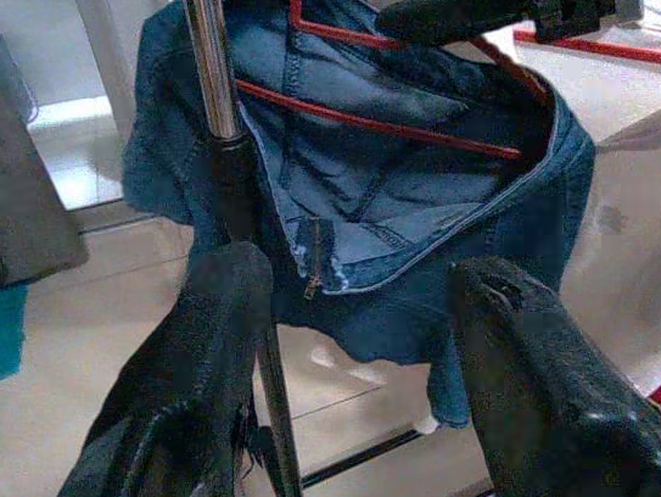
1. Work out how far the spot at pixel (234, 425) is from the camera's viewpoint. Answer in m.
approximately 0.072 m
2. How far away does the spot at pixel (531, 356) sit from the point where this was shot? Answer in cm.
approximately 6.9 cm
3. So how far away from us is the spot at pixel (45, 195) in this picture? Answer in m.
approximately 1.023 m
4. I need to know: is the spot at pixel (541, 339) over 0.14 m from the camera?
no
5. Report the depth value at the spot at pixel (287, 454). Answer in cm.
approximately 59.8 cm
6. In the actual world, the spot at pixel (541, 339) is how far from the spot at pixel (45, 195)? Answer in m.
approximately 1.150 m
